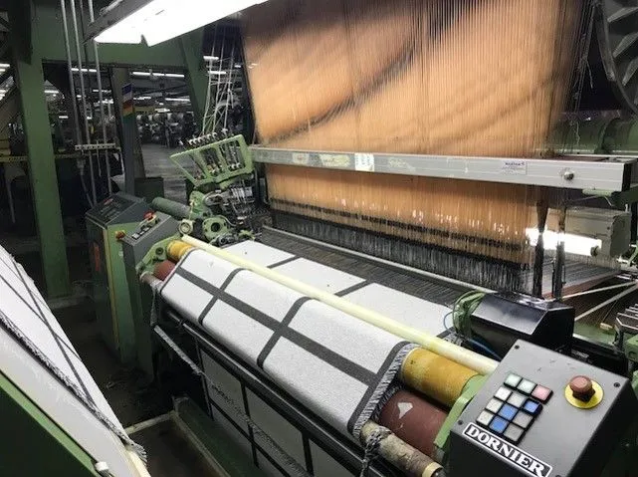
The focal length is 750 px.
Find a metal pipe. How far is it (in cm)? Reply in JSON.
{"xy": [358, 310], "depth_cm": 313.4}
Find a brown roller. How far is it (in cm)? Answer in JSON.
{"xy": [413, 420], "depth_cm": 269.1}
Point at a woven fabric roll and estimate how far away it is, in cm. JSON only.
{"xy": [291, 336], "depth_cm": 319.0}
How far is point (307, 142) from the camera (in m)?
4.036
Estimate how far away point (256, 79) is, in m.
4.352
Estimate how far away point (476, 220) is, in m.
3.186
